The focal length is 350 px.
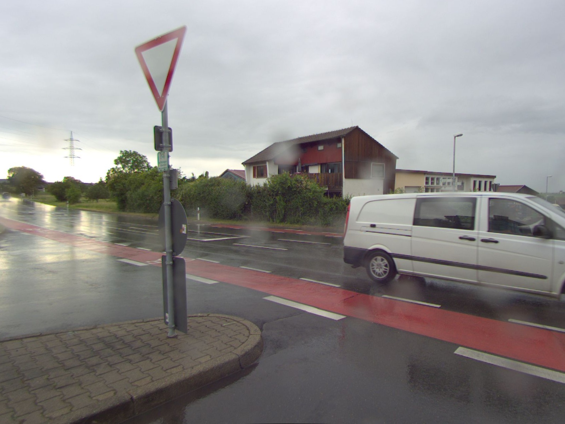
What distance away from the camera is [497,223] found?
578 cm

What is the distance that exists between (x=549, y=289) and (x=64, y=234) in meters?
18.2

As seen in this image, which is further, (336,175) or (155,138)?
(336,175)

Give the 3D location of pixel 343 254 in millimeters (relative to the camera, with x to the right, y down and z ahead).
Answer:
(1387, 928, 7850)

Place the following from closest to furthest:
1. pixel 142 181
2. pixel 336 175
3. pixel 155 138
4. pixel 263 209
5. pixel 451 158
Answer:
pixel 155 138 < pixel 451 158 < pixel 263 209 < pixel 336 175 < pixel 142 181

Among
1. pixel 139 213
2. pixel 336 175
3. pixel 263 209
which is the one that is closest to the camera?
pixel 263 209

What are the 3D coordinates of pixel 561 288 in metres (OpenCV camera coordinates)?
(4.25, 1.11, 5.17)

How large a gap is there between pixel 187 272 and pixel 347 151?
86.7ft

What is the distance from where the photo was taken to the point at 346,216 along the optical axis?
7824 mm

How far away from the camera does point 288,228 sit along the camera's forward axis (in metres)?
25.7

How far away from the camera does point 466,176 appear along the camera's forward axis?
149ft

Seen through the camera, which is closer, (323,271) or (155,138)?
(155,138)

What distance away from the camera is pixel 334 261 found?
26.2 ft

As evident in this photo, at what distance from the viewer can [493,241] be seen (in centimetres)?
580

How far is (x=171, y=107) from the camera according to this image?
359 cm

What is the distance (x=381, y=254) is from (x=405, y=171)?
32734mm

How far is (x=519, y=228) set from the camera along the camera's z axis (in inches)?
221

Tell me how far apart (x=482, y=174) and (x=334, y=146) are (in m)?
25.9

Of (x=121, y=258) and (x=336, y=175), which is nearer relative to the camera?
(x=121, y=258)

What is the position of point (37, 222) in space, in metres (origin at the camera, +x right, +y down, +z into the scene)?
(-16.40, 0.69, 23.70)

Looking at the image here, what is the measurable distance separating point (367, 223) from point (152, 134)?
16.6 ft

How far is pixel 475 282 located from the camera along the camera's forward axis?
237 inches

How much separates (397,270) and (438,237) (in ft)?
3.59
